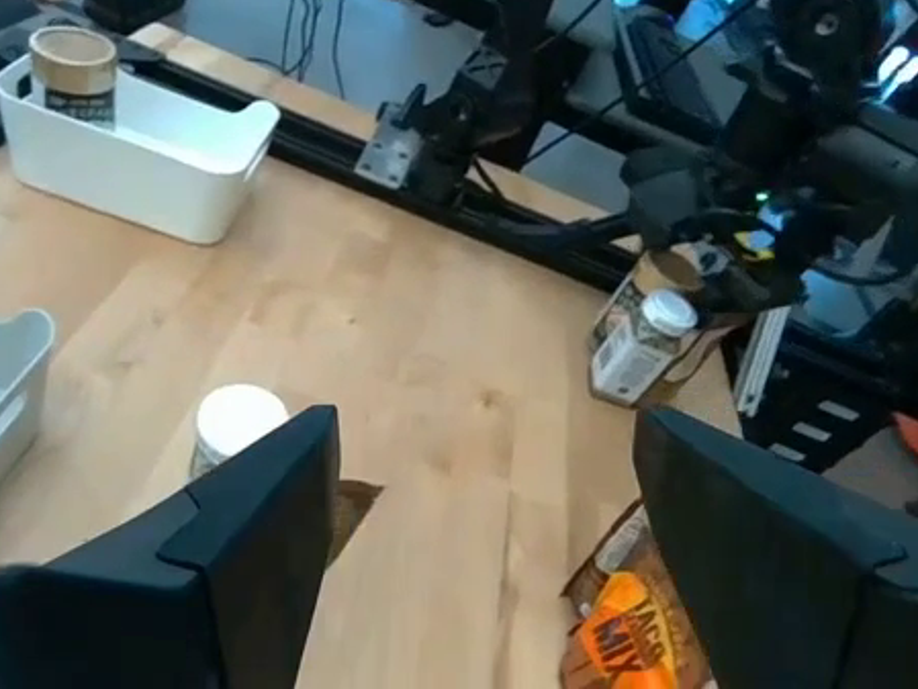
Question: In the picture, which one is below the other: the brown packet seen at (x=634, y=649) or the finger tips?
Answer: the brown packet seen at (x=634, y=649)

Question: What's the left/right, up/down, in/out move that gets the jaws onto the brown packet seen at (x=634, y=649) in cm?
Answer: 10.9 cm right / 23.9 cm down / 18.9 cm forward

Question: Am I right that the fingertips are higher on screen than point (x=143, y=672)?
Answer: yes

